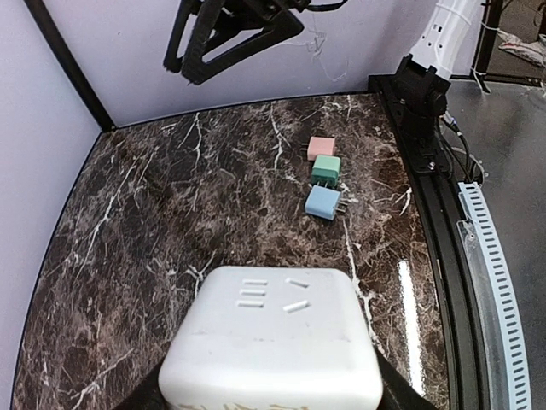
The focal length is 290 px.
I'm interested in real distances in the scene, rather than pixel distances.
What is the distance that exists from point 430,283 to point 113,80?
0.82 meters

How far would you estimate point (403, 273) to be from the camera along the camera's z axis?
358 mm

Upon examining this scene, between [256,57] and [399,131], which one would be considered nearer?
[399,131]

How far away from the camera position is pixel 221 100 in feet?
2.30

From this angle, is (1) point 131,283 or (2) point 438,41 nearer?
(2) point 438,41

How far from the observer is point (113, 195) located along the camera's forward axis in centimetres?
54.6

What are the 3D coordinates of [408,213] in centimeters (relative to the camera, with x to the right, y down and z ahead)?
(21.5, 1.0, 40.8)

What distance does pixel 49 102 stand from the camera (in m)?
0.54

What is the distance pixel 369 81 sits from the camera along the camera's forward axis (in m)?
0.62

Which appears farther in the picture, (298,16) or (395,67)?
(395,67)

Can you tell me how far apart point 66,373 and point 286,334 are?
491mm

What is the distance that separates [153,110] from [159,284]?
1.700 feet

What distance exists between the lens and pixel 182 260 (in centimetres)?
43.3

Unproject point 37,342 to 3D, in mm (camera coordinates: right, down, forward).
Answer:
(-417, 248, 382)

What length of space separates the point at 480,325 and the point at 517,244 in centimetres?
14.9

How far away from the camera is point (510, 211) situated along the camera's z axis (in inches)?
14.28

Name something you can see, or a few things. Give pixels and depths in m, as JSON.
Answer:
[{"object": "cube", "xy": [273, 342], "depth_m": 0.068}]

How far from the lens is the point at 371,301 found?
0.35m
